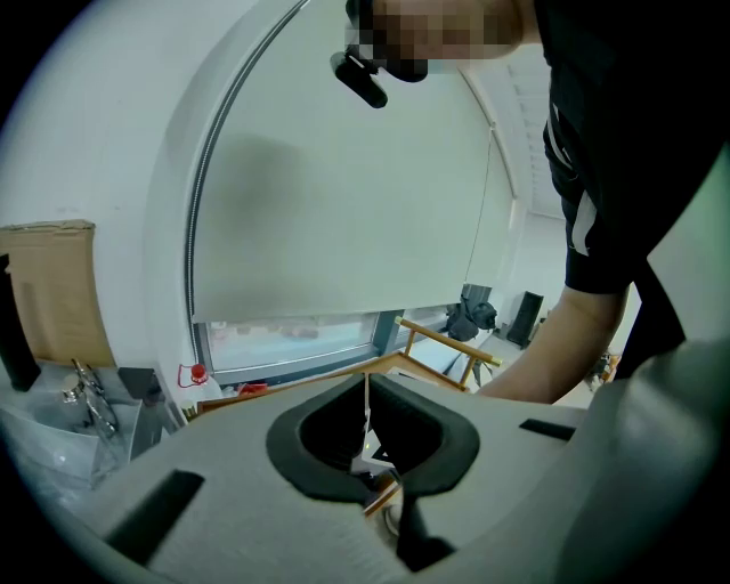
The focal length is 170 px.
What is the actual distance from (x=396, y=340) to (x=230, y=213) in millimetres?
1136

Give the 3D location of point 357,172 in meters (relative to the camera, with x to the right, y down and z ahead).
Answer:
(-0.020, -0.412, 0.517)

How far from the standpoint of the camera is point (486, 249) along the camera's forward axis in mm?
1628

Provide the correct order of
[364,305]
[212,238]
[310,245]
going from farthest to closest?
[364,305] > [310,245] > [212,238]

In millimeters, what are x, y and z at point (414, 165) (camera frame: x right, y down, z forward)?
(232, -578, 659)

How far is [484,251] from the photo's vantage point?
1590 mm

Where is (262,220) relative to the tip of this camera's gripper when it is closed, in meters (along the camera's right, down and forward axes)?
(-0.276, -0.247, 0.292)

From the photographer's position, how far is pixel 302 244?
19.37 inches

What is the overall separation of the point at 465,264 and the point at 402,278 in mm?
869

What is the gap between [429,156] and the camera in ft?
2.286

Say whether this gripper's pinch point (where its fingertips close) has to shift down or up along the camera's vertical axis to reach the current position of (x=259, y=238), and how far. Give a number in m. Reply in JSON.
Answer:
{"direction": "up", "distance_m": 0.200}

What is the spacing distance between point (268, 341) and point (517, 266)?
13.965 ft

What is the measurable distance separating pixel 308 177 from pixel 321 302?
406 mm

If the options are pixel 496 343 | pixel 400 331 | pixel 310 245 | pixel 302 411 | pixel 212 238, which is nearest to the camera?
pixel 302 411

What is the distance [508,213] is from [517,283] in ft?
5.304

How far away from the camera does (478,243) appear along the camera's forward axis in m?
1.412

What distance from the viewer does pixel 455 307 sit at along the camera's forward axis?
1.612 metres

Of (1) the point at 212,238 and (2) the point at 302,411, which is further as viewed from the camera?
(1) the point at 212,238

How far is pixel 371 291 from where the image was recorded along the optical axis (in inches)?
28.69

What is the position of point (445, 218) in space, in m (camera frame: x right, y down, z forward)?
(0.493, -0.451, 0.931)

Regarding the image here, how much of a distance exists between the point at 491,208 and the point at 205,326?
2.342 meters

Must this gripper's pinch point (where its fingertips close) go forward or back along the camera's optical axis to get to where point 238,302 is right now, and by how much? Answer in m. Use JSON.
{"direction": "forward", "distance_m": 0.314}

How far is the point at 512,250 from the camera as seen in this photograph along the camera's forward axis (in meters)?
2.609

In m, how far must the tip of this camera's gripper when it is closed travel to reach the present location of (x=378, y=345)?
1.007

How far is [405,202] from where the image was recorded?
2.274ft

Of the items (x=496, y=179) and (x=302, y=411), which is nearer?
(x=302, y=411)
